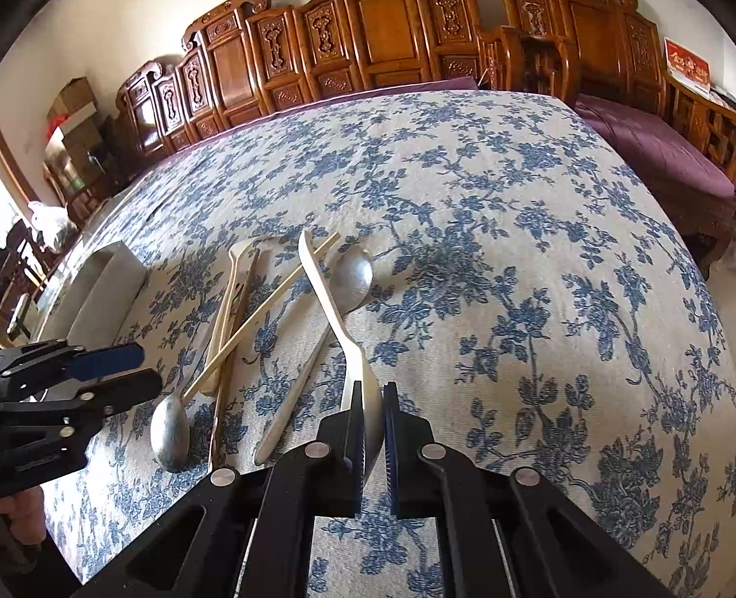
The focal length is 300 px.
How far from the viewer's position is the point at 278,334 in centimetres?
18.7

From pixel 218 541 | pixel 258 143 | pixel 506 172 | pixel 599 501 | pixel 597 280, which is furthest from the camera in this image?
pixel 258 143

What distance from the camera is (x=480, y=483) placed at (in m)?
0.06

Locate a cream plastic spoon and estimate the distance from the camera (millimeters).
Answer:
[327,300], 166 millimeters

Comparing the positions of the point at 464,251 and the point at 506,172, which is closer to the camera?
the point at 464,251

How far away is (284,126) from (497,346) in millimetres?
543

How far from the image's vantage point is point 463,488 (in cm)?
6.0

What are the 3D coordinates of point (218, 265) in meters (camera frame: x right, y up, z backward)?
(-0.137, 0.032, -0.252)

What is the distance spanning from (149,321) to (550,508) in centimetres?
31.4

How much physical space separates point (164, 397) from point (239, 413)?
0.08 meters

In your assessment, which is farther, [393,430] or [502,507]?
[393,430]

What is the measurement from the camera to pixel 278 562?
0.128ft

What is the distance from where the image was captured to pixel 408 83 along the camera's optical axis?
3.039 ft

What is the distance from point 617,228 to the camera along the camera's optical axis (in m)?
0.18

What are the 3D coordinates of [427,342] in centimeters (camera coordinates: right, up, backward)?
(3.2, -2.3, -16.0)

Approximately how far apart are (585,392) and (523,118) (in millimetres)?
379

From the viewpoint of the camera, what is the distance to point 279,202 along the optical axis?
29.2 cm

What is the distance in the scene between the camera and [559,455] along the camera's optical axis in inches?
4.14
